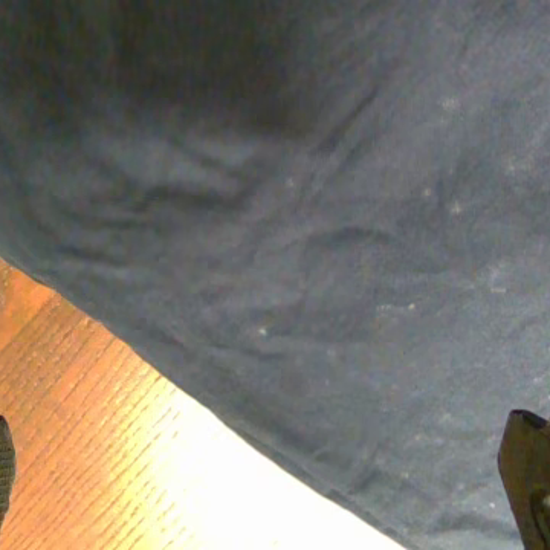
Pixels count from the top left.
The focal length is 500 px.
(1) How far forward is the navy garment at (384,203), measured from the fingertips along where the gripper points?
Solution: Estimated 10.3 centimeters.
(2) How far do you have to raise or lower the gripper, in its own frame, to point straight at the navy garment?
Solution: It's 1.9 centimeters up.
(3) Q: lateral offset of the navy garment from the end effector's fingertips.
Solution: Best guess: 4.7 centimeters to the right.
